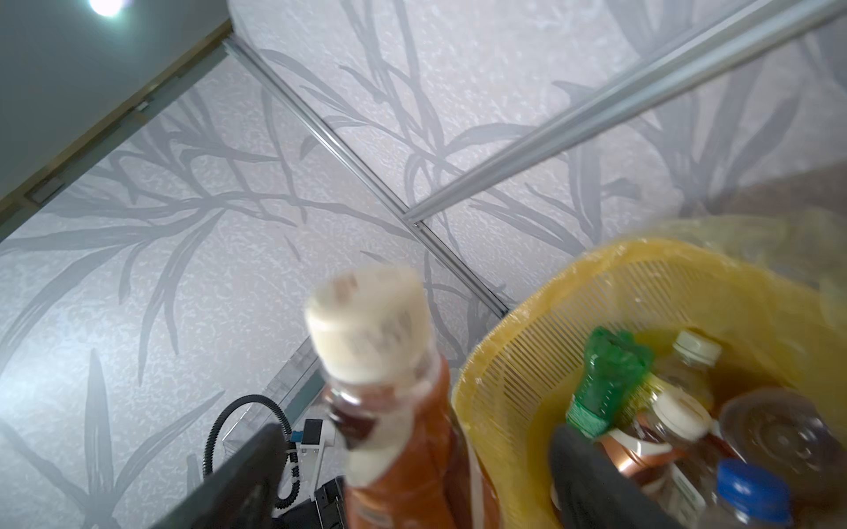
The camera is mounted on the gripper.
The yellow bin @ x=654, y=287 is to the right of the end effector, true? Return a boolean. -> True
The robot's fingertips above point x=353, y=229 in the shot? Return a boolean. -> False.
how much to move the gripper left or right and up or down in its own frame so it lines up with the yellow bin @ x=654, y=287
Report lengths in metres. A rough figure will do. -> Right by 0.22 metres, down by 0.05 metres.
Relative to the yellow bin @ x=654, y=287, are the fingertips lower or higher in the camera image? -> Lower.
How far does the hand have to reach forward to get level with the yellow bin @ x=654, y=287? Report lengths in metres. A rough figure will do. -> About 0.17 metres.
